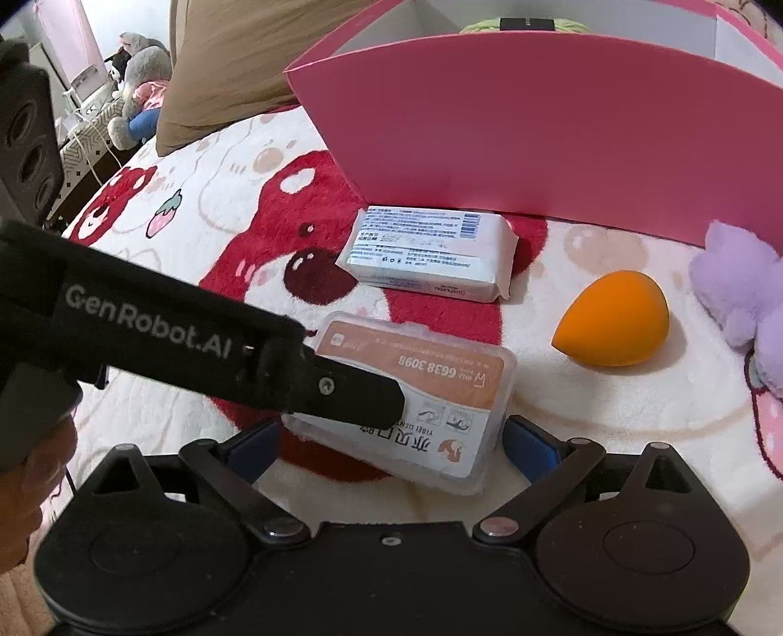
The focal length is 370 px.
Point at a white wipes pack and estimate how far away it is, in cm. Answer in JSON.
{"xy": [430, 255], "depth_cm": 17.1}
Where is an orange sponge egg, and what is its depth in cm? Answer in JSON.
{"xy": [612, 322], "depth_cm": 12.2}
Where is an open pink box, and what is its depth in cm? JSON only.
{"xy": [537, 137], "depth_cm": 13.6}
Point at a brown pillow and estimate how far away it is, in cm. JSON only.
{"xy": [230, 62], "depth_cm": 35.2}
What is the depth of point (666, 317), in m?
0.11
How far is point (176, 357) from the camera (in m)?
0.06
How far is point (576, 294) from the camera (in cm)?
15.9
